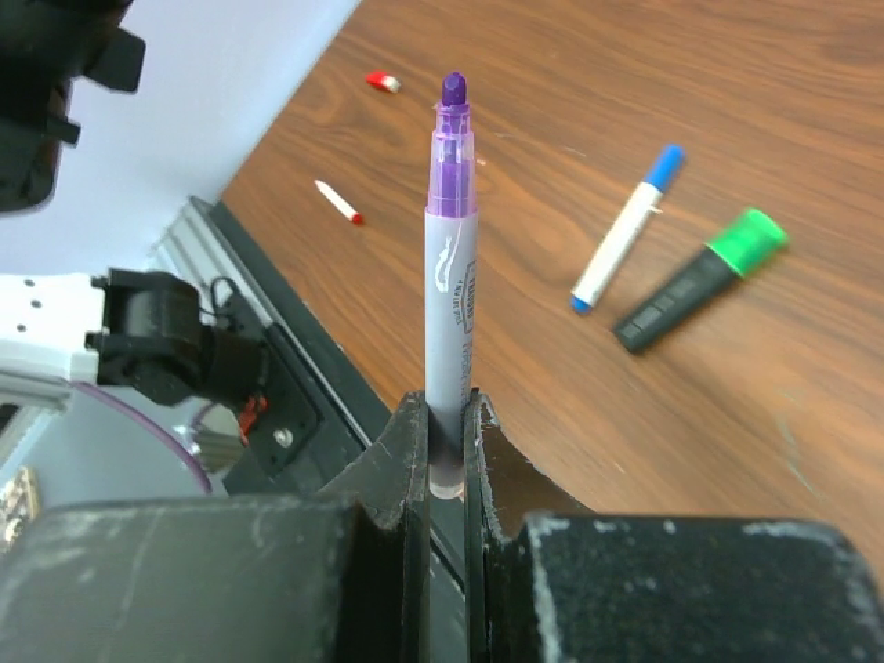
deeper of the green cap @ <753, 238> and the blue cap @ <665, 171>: The blue cap.
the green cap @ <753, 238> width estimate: 3.3 centimetres.
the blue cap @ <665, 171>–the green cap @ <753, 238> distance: 7.6 centimetres.
